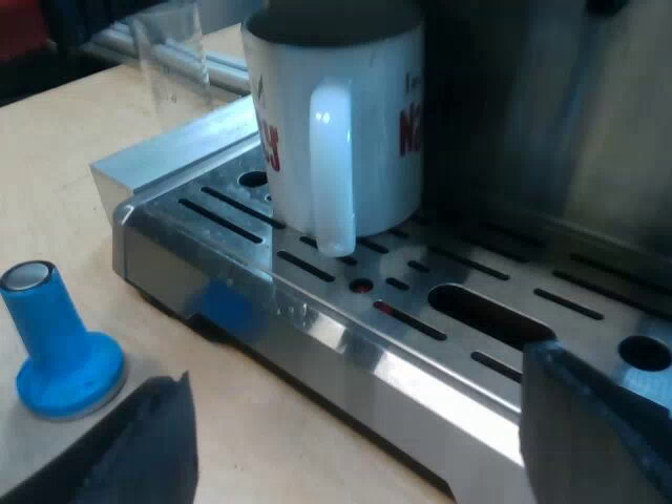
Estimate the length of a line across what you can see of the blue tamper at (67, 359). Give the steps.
Actual size: about 7.3 cm
Endpoints: (51, 264), (77, 416)
Size in the image = sqrt((77 - 51)^2 + (416 - 264)^2) = 154 px
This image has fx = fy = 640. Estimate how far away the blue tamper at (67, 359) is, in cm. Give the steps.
Distance from the camera = focal length * actual size / size in the image = 640 * 7.3 / 154 = 30.3 cm
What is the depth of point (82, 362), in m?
0.308
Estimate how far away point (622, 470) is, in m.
0.082
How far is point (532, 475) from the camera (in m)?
0.112
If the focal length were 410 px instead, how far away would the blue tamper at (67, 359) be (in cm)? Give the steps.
Distance from the camera = focal length * actual size / size in the image = 410 * 7.3 / 154 = 19.4 cm
